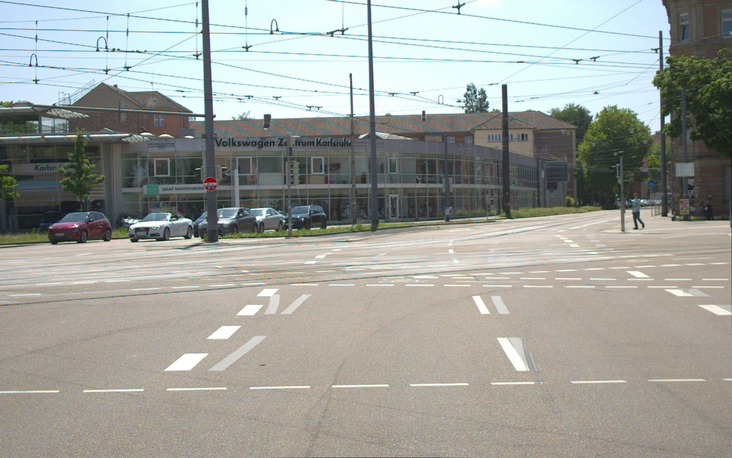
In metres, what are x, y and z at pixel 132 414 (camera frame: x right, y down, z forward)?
(-1.74, 1.42, 9.86)

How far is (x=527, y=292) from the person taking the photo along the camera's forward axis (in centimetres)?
2188

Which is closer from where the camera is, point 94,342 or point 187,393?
point 187,393

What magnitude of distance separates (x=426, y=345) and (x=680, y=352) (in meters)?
2.77

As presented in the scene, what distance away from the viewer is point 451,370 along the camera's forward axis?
492 inches

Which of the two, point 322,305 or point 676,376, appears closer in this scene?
point 676,376

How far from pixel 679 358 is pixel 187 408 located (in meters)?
5.69

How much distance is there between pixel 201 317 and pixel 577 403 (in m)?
8.60

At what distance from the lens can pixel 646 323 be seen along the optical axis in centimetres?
1713

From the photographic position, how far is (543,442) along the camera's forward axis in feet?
28.2

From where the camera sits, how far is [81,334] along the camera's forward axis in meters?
15.8

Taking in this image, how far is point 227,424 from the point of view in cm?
932

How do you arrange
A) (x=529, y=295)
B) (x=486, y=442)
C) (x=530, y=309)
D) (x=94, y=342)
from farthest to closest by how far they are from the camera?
(x=529, y=295), (x=530, y=309), (x=94, y=342), (x=486, y=442)

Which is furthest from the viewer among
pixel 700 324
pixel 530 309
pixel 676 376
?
pixel 530 309

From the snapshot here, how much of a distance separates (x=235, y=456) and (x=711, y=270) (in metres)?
20.5

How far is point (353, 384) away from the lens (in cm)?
1162

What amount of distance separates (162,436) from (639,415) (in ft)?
11.6

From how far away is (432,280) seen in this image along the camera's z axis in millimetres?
24444

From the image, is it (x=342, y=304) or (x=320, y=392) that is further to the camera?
(x=342, y=304)

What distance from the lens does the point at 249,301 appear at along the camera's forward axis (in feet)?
65.9

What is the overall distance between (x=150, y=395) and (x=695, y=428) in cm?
443

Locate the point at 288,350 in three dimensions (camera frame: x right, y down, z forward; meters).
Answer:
(-0.82, 1.36, 14.22)

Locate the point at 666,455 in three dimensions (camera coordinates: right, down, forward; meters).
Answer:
(1.90, 1.44, 8.22)
